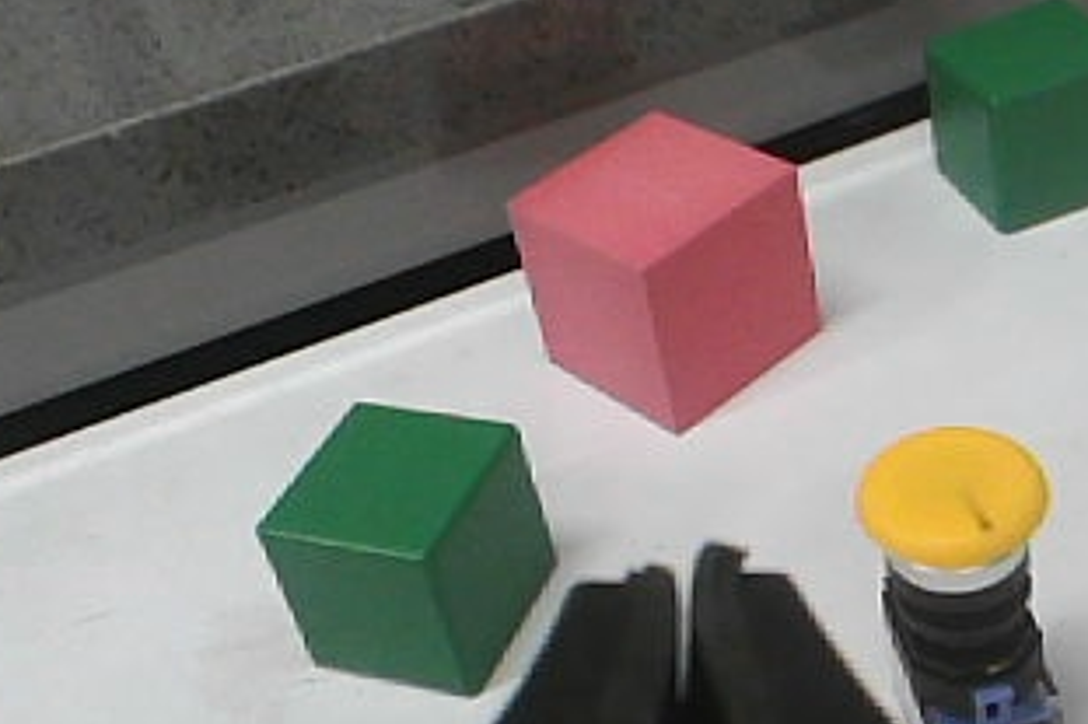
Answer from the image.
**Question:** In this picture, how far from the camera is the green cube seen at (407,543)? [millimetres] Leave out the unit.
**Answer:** 395

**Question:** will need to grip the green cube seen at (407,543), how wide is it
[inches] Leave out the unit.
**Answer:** 2.9

